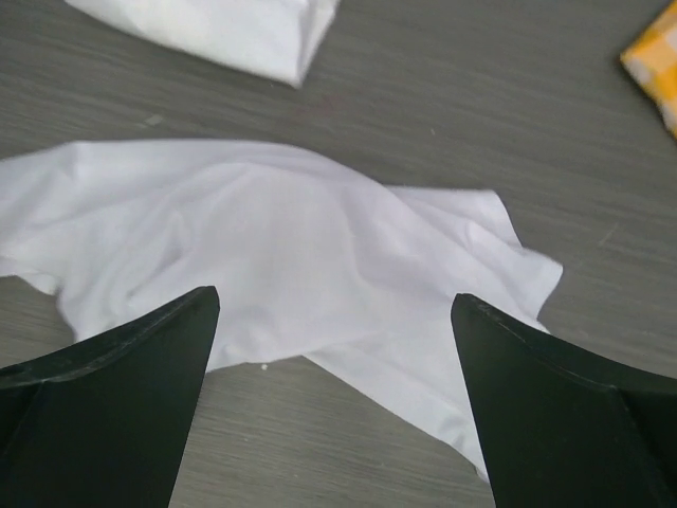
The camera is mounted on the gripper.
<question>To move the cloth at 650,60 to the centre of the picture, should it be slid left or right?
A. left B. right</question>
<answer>A. left</answer>
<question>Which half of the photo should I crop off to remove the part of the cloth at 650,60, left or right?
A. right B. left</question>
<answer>A. right</answer>
